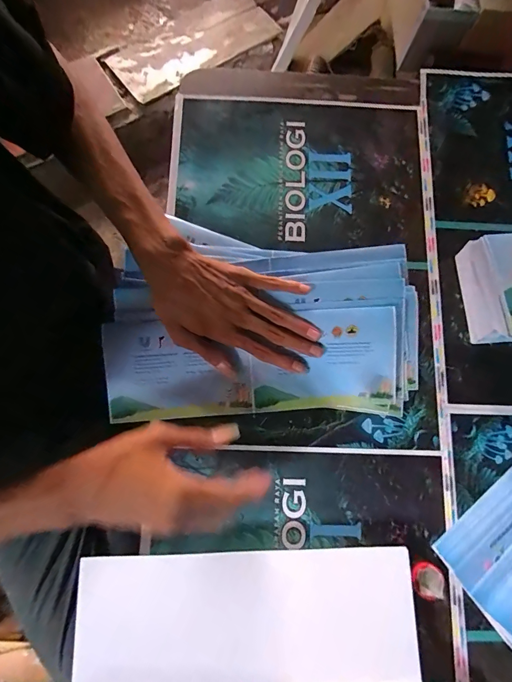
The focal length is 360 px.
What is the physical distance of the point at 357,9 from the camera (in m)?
1.215

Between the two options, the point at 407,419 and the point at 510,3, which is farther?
the point at 510,3

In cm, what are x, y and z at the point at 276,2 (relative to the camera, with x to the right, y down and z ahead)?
(7.5, -124.9, 132.1)

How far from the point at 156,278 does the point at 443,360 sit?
1.077ft

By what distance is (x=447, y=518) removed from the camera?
1.239 ft

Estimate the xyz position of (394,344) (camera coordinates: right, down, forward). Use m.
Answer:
(0.146, 0.004, 0.379)

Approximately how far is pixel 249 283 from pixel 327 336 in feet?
0.329

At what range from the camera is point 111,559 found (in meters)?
0.356

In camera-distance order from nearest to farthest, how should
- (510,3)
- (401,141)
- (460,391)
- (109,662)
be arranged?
(109,662) < (460,391) < (401,141) < (510,3)

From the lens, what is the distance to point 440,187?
45.6 centimetres

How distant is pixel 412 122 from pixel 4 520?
611 millimetres

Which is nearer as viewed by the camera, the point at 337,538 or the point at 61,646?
the point at 337,538

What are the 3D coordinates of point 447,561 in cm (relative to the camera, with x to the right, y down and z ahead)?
(19.4, 22.3, 36.2)

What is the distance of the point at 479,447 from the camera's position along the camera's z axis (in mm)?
393

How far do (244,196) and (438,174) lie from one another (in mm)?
252

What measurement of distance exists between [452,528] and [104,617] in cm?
35.4

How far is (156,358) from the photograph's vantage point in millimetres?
383

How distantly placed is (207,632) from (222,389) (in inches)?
9.22

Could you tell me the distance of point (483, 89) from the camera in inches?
18.61

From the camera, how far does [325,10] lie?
1346 mm

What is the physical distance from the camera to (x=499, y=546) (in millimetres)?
364

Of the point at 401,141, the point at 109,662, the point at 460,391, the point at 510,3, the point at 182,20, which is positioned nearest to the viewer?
the point at 109,662

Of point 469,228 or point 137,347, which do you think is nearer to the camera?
point 137,347
